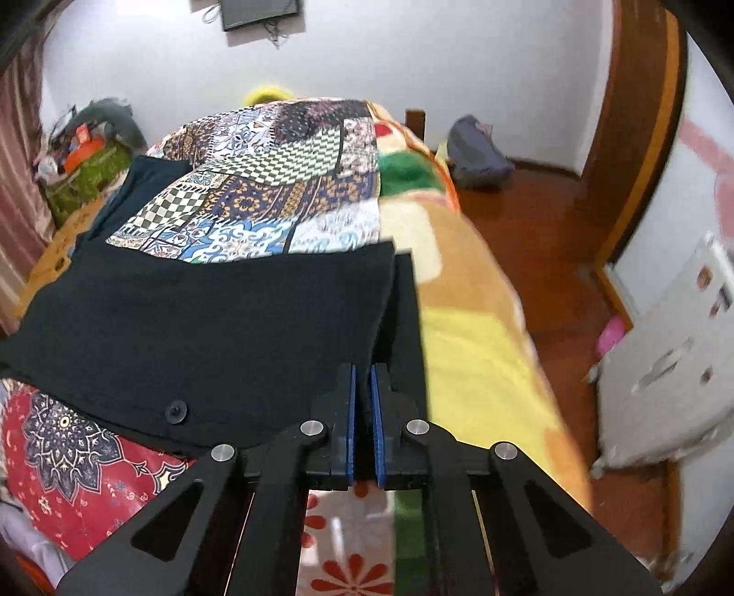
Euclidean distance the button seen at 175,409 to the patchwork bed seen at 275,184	43.1 cm
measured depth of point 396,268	21.0 cm
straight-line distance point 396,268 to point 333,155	37.2 cm
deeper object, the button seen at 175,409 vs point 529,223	point 529,223
